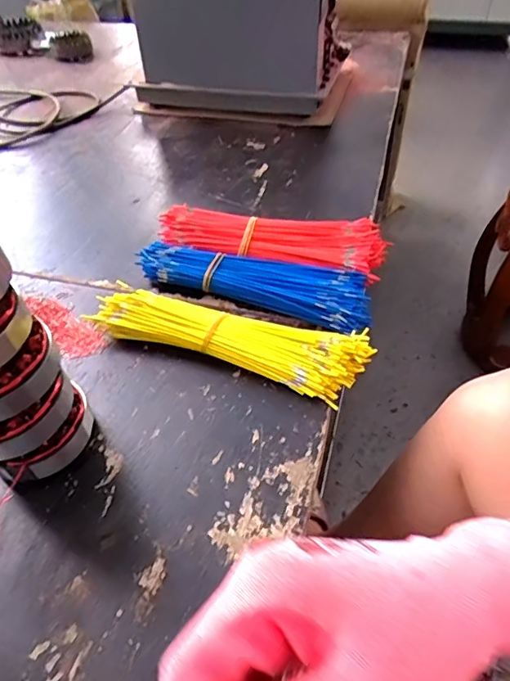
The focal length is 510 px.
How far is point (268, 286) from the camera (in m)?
0.534
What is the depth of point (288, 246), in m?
0.568
